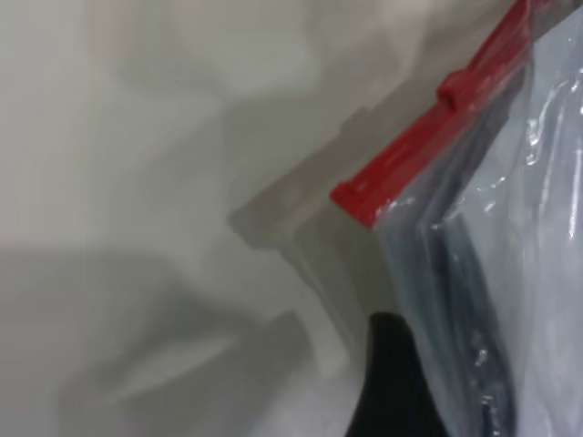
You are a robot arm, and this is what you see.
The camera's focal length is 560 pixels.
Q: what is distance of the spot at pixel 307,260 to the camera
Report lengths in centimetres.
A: 15.6 cm
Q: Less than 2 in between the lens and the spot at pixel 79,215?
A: No
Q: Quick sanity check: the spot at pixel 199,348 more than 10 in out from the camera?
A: No
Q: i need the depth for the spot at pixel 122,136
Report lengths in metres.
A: 0.133 m
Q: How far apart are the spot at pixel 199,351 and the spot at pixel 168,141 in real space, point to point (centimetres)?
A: 5.2 cm
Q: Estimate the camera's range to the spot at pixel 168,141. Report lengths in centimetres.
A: 13.9 cm
